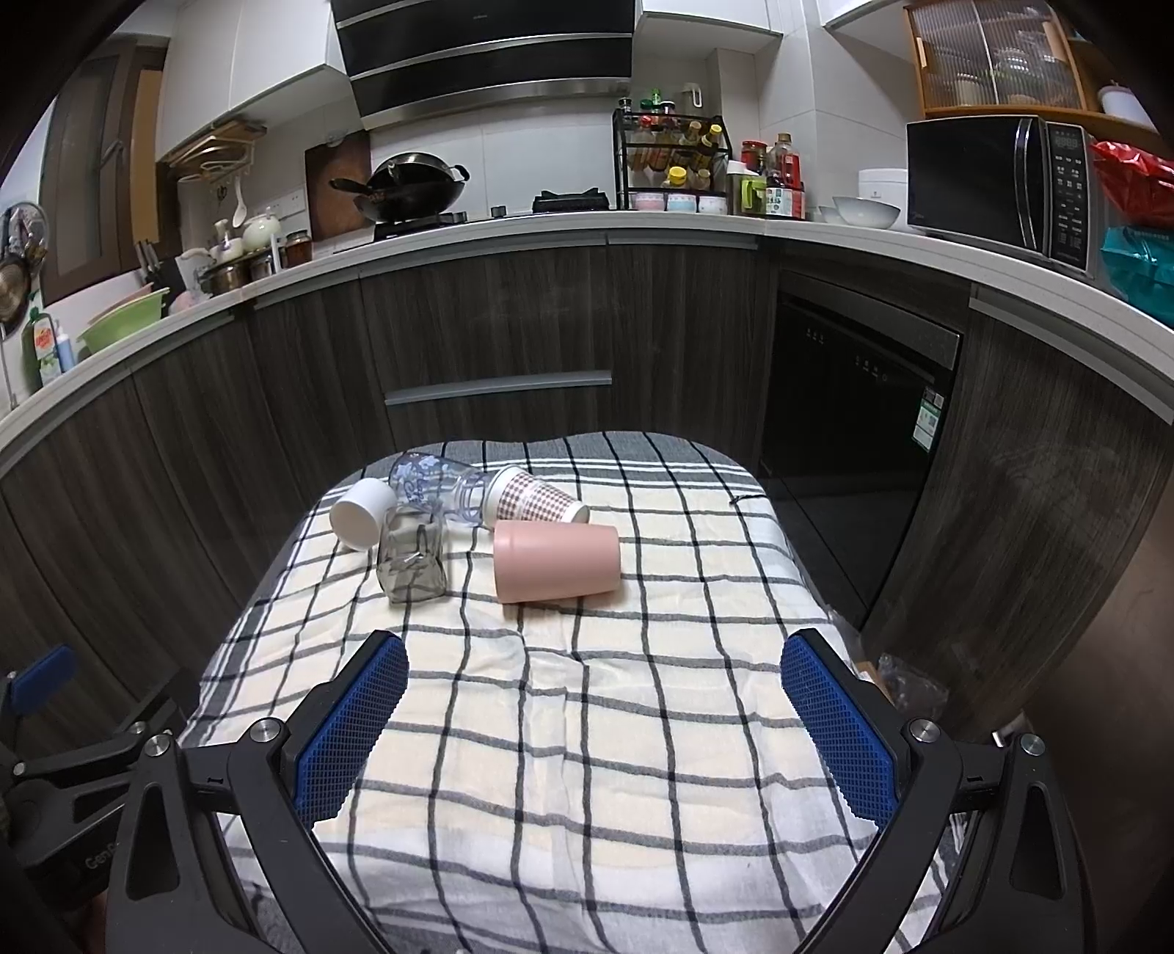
Q1. If some code reports x(the paper cup @ (356, 514)) < x(the pink cup @ (540, 561)) for this photo, which way across the image, right or left, does its x-axis run?
A1. Right

Q2. Is the right half of the image free of the paper cup @ (356, 514)?
A2. Yes

